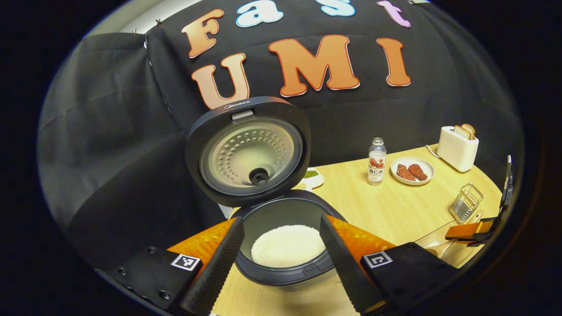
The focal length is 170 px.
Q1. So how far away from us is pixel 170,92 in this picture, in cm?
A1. 71.3 cm.

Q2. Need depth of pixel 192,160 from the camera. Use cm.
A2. 23.1 cm.

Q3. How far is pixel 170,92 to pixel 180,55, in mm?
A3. 260 mm.

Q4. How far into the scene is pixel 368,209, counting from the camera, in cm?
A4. 43.6 cm.

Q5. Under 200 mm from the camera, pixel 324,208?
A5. Nope.

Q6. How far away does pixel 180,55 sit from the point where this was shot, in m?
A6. 0.600 m.

